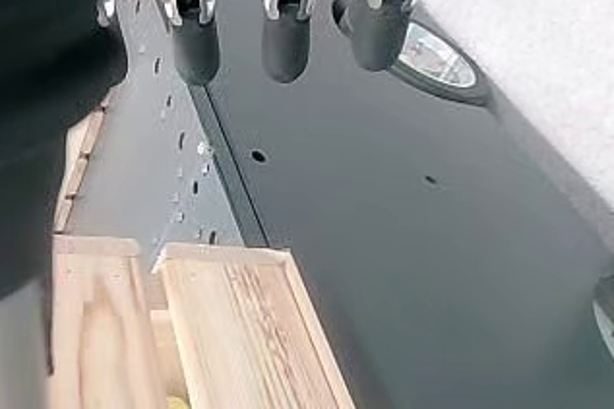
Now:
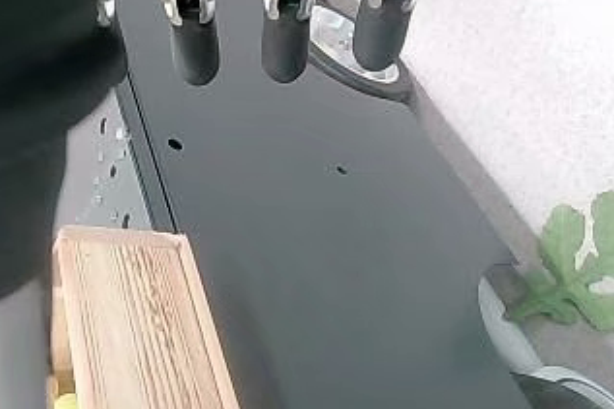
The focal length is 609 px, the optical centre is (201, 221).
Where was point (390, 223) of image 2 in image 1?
[489, 234]
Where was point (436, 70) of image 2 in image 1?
[517, 72]
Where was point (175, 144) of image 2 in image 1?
[258, 156]
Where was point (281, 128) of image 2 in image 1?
[365, 137]
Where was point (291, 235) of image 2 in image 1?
[388, 249]
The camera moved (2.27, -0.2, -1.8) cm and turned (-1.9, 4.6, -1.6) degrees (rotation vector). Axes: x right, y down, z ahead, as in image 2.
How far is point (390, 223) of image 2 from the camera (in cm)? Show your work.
In image 1: (489, 234)
Lens distortion: small
Without the rotation = (489, 234) rotated by (1.9, -4.6, 1.6) degrees = (431, 221)
Shift in x = 431 - 390 = 41 px
Pixels from centre = 431 - 201 = 230 px
Depth = (focal length · move right - pixels from centre · move ahead) / shift = (609 · 2.27 - 230 · (-1.8)) / 41 = (1382.43 - (-414)) / 41 = 1796.43 / 41 = 43.8 cm
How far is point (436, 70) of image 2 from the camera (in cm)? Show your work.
In image 1: (517, 72)
Lens distortion: small
Without the rotation = (517, 72) rotated by (1.9, -4.6, 1.6) degrees = (464, 64)
Shift in x = 464 - 436 = 28 px
Pixels from centre = 464 - 201 = 263 px
Depth = (focal length · move right - pixels from centre · move ahead) / shift = (609 · 2.27 - 263 · (-1.8)) / 28 = (1382.43 - (-473.4)) / 28 = 1855.83 / 28 = 66.3 cm
